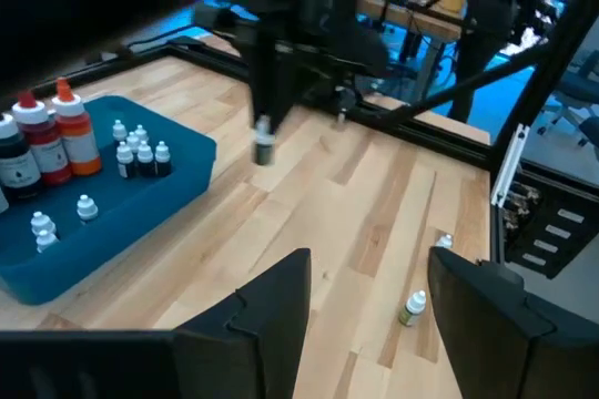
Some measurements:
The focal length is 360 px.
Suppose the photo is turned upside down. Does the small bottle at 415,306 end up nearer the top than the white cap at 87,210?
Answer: Yes
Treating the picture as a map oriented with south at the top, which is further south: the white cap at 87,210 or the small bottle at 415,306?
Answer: The white cap
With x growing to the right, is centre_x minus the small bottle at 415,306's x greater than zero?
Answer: No
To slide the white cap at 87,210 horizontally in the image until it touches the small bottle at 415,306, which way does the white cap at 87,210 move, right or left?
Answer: Right
